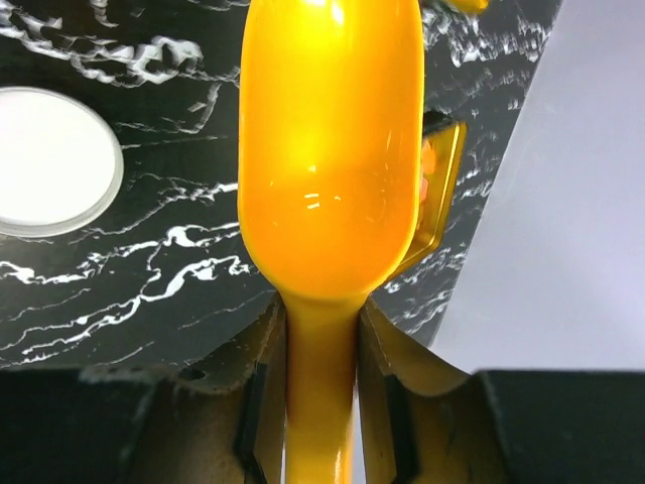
Query: Looking at this photo, what's the depth of the spot at pixel x=140, y=290 in cm? Digits only.
Result: 31
Query: From the camera's point of view, is the spot at pixel x=454, y=283 more than 45 cm away?
Result: yes
Query: How far does the spot at pixel x=216, y=117 lie from the point of view of this shot in cm? Digits only.
Result: 28
Query: how far apart the spot at pixel x=497, y=424 and the spot at pixel x=349, y=424
Use cm. Digits only.
Result: 11
Query: How far back from the lens is the spot at pixel x=349, y=424 in cm? Digits only.
Result: 13
Query: Is the spot at pixel x=323, y=126 nearer to the point the photo was taken from than the spot at pixel x=497, y=424?
Result: no
Query: Does the spot at pixel x=508, y=329 sit beyond the 44 cm mark from the camera?
Result: yes
